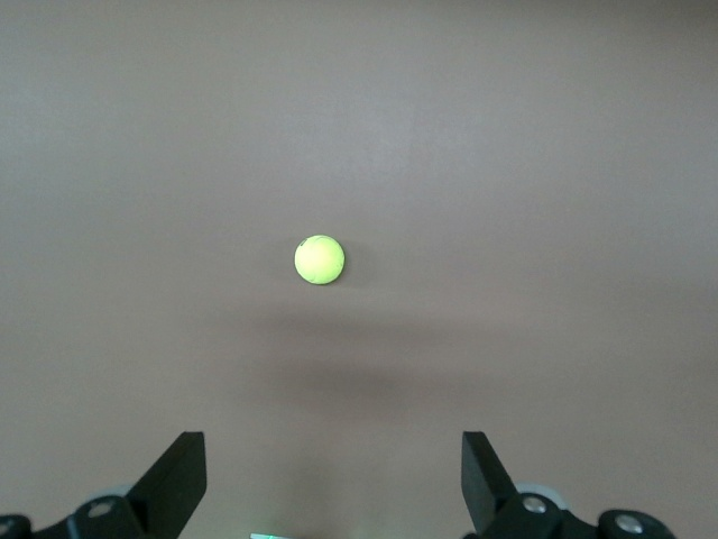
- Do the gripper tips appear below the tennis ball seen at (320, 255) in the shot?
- Yes.
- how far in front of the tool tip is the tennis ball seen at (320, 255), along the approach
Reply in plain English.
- In the pointing direction, the distance still to close between the jaws and the tennis ball seen at (320, 255) is 40.5 centimetres.
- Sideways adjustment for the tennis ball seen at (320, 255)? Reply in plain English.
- Lining my fingers up with the tennis ball seen at (320, 255) takes a sideways move of 4.5 centimetres left.
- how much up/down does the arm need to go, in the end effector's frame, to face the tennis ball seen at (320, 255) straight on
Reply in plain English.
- Measured in the wrist cam image, the tennis ball seen at (320, 255)'s vertical distance from the end effector's aim line is 5.1 centimetres up.
